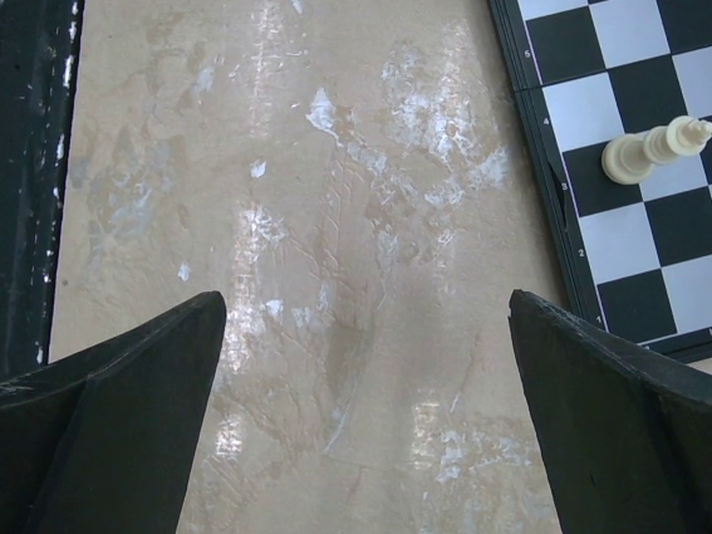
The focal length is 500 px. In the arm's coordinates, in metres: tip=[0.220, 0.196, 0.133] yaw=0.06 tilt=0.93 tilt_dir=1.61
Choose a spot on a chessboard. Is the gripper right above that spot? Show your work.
Chessboard: pixel (629, 32)
Going straight down, the gripper lands at: (363, 289)
Gap right in the image ≈ 0.141 m
Gap up in the image ≈ 0.136 m
Image right, in the arm's axes = (cos(yaw), sin(yaw)) = (cos(0.06), sin(0.06)) = (0.998, 0.060)
Image up, in the arm's axes = (-sin(yaw), cos(yaw)) = (-0.060, 0.998)
Move = gap right · image right + gap up · image up = 0.141 · (0.998, 0.060) + 0.136 · (-0.060, 0.998) = (0.133, 0.144) m
New position = tip + move = (0.220, 0.196) + (0.133, 0.144) = (0.353, 0.340) m
Length of the move = √(0.133² + 0.144²) = 0.196 m
Lined up (within 0.02 m)? 0.196 ≥ 0.02, so no
